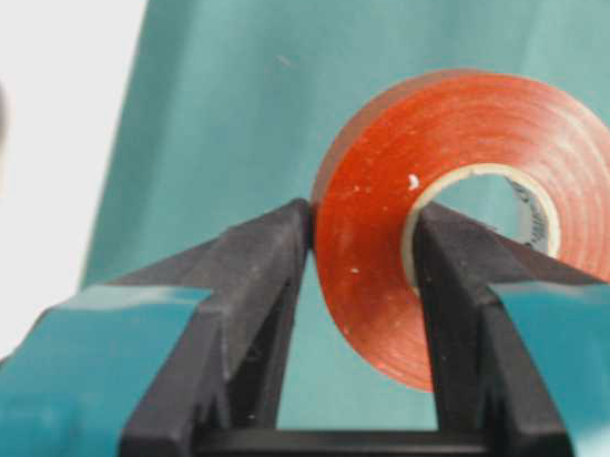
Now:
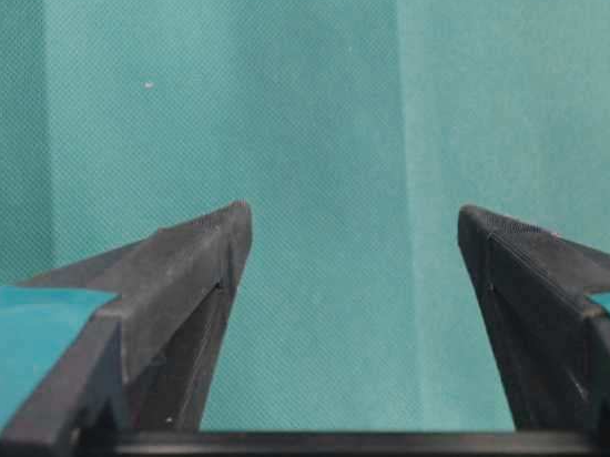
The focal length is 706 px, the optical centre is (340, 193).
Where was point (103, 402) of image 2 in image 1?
on the gripper
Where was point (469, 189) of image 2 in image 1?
hidden
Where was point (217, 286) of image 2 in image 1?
on the gripper
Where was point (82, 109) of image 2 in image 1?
[219, 76]
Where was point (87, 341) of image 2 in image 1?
on the gripper
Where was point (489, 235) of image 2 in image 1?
on the gripper
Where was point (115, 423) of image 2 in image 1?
on the gripper
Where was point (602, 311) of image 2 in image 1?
on the gripper
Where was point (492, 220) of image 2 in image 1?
on the gripper
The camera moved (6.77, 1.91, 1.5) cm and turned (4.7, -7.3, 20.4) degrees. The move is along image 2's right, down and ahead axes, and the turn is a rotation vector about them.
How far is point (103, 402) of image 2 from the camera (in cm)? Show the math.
Match in image 1: it moves with the camera, so can't triangulate
Depth by eye ≈ 8.7 cm
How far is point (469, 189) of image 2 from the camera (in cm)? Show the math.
Match in image 1: hidden, so can't triangulate
Depth by eye ≈ 24.4 cm
